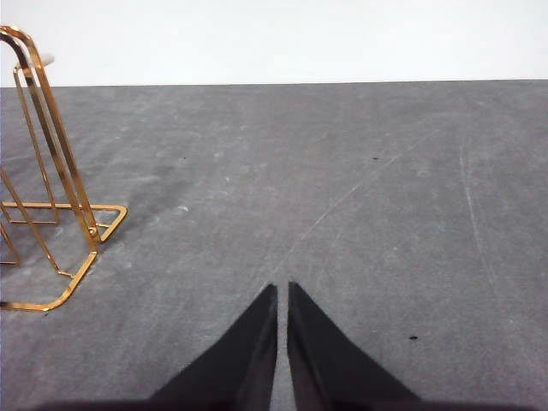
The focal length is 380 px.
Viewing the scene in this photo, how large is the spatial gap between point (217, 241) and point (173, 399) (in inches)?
10.42

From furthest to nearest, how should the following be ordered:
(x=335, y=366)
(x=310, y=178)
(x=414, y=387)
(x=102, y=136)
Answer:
(x=102, y=136) > (x=310, y=178) > (x=414, y=387) > (x=335, y=366)

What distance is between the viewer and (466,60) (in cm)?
64.1

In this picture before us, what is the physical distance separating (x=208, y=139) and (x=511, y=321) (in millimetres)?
383

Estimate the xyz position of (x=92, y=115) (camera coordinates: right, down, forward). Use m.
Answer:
(-0.286, -0.135, 0.588)

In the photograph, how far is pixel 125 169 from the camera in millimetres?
441

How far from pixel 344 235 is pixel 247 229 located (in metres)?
0.085

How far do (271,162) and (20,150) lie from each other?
0.325 m

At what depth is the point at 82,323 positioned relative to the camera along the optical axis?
263 millimetres

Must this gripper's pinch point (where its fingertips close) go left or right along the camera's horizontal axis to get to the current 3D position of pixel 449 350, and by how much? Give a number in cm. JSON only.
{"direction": "right", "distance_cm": 10.1}

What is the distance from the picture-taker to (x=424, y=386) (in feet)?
0.711

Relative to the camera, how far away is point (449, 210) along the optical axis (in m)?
0.355

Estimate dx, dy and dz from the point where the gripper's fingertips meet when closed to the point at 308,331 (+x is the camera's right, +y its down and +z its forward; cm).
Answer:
(0.5, 0.0, -3.4)

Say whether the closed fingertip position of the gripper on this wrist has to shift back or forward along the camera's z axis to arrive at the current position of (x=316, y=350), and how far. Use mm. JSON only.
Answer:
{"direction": "back", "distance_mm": 42}

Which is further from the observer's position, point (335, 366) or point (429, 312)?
point (429, 312)

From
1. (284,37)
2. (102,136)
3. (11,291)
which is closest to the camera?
(11,291)

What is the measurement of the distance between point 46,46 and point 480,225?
740 millimetres

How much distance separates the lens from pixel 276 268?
11.77 inches

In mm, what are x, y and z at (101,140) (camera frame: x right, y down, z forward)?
(-236, -84, 510)

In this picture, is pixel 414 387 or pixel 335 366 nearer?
pixel 335 366

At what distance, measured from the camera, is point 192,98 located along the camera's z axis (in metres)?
0.641

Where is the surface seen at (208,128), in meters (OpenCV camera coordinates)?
(-0.100, -0.106, 0.533)

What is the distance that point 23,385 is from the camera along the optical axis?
0.226 meters

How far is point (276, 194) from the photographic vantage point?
38.6cm

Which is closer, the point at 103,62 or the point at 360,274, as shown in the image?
the point at 360,274

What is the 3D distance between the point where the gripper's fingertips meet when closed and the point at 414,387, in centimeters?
13.9

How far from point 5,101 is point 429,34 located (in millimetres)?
719
